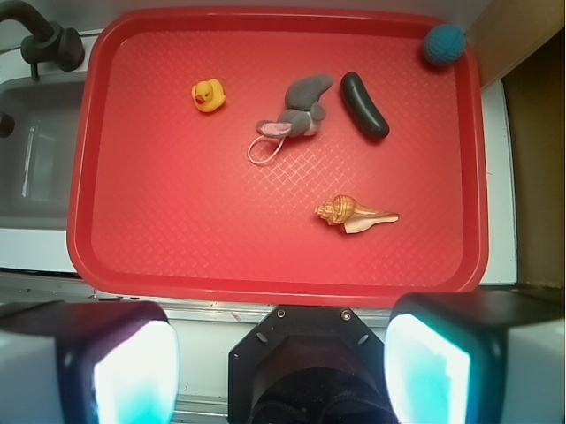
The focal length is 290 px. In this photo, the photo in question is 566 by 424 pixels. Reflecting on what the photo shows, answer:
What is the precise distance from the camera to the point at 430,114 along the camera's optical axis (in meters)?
0.301

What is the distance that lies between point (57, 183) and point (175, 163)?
178 millimetres

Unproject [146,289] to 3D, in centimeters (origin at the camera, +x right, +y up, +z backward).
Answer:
(-11.9, -7.1, -28.1)

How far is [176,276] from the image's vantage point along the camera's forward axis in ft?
0.947

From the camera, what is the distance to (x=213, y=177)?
0.297 meters

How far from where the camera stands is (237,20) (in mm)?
305

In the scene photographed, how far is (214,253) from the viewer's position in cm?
29.0

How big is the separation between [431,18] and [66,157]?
46.6cm

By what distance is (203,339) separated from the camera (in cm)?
29.3

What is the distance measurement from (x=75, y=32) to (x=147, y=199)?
0.761ft

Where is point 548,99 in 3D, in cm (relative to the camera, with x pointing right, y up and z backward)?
(27.0, 11.3, -24.8)

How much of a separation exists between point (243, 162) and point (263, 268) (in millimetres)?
108

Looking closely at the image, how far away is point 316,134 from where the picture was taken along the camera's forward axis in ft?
0.983

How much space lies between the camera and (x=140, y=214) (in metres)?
0.295

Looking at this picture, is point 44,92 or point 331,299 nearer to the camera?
point 331,299

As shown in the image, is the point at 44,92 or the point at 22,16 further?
the point at 44,92

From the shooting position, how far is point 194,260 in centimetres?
29.0

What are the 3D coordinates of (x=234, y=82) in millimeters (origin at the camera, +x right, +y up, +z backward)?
(-36, 142, -306)

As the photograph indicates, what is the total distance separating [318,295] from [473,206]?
17.9cm

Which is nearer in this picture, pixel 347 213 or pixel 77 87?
pixel 347 213

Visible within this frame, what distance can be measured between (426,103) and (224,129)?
21.7 centimetres
